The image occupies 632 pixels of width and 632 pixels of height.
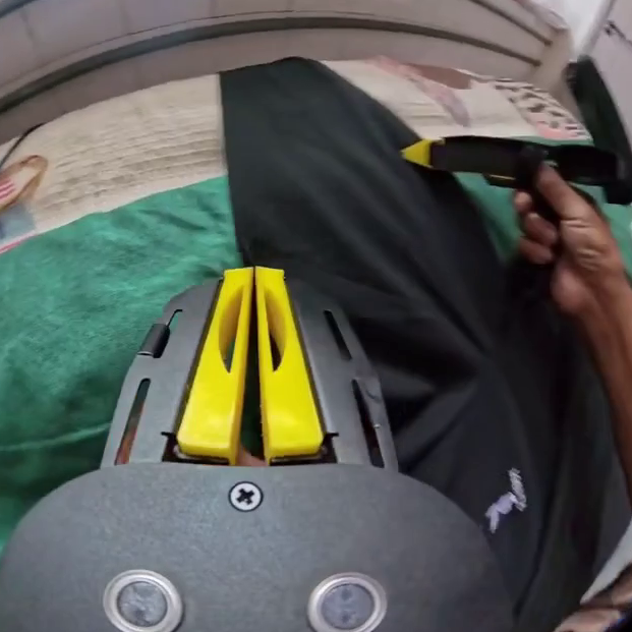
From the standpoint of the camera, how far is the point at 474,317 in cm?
29.2

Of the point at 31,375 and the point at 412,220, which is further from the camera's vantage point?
the point at 412,220

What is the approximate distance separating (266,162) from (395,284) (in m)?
0.200

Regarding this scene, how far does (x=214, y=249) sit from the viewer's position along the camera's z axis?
0.242 metres

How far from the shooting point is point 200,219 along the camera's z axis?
25.5 centimetres

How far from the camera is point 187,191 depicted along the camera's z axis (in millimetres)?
263

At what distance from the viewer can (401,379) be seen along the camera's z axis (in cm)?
25.9

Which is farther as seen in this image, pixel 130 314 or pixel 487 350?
pixel 487 350

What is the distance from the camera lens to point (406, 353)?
0.264 meters

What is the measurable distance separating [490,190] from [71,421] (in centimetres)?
54.6

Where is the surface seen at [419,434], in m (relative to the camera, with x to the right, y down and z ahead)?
(0.095, 0.106, 0.244)

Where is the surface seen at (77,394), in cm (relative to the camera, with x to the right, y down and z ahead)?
(-18.3, 7.0, 17.2)

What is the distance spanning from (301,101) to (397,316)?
1.129 ft

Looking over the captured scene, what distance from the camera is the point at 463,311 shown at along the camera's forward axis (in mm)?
288

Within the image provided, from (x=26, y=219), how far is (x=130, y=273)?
18.6 centimetres

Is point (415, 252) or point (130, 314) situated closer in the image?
point (130, 314)

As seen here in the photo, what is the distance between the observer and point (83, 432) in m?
0.167

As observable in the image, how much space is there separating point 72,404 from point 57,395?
1.7cm

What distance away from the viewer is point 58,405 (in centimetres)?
16.4

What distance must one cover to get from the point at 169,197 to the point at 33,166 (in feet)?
0.834

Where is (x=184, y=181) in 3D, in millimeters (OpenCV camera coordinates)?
(-141, -147, 268)
